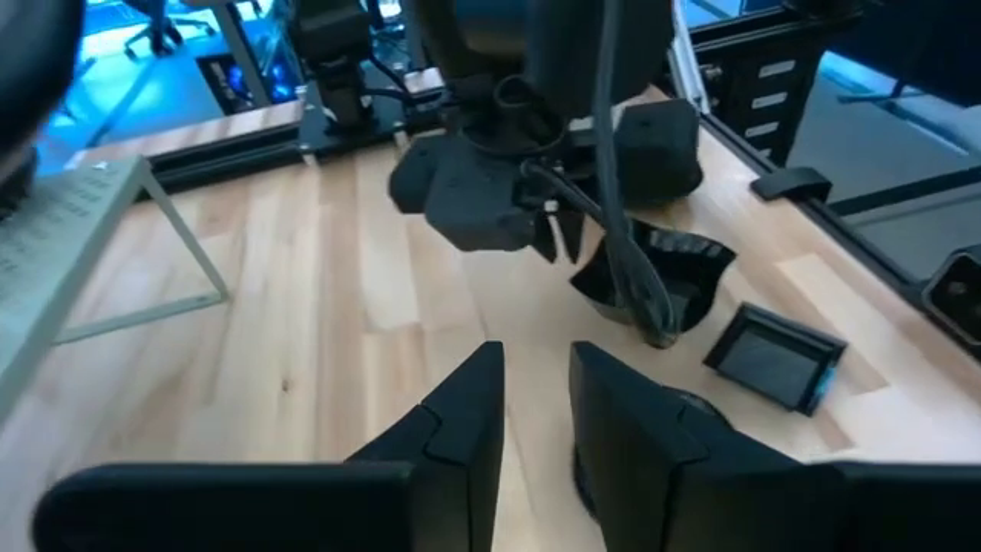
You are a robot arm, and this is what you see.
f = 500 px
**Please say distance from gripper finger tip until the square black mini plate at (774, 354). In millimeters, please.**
about 257 mm

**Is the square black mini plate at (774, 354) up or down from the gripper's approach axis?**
down

